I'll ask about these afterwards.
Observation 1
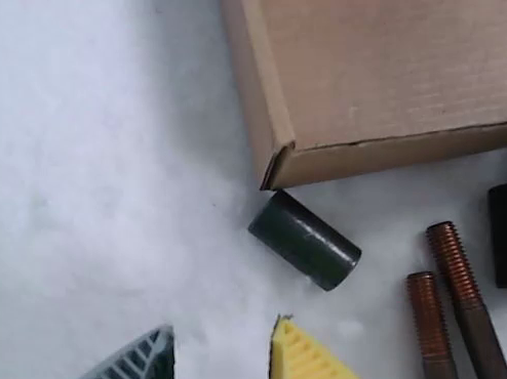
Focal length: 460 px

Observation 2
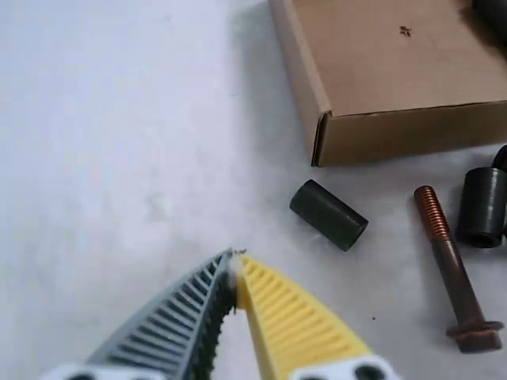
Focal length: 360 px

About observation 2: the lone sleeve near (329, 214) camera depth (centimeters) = 17.2
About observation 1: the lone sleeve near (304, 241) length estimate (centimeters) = 3.6
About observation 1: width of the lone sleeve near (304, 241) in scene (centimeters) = 1.8
